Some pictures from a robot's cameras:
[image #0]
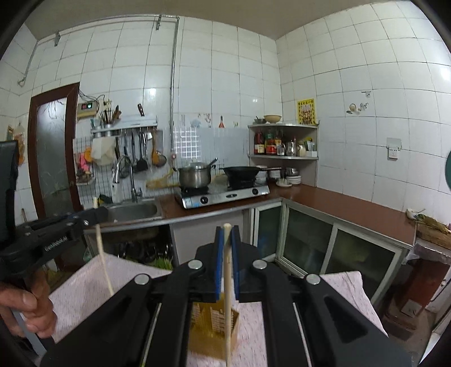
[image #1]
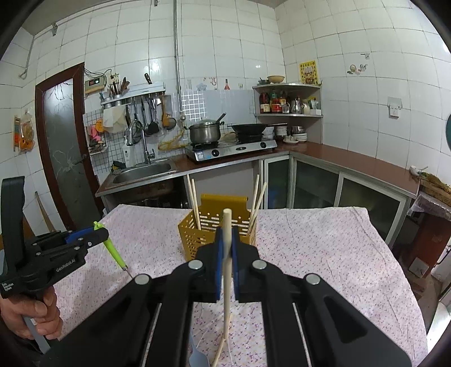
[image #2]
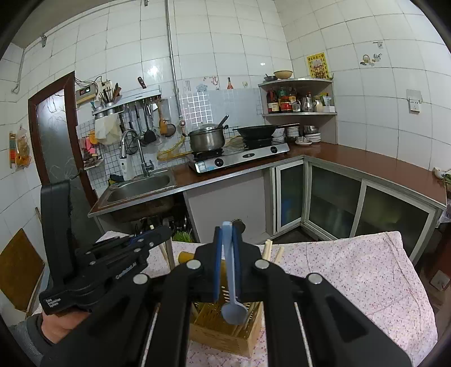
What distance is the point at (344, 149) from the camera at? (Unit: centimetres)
approximately 120.9 cm
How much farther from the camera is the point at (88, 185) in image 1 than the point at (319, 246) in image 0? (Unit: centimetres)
22.2 cm
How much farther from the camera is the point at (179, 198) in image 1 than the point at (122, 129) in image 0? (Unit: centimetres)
31.1 cm
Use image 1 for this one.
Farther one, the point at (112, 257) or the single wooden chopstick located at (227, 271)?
the point at (112, 257)
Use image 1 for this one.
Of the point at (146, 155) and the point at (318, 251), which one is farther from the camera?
the point at (146, 155)
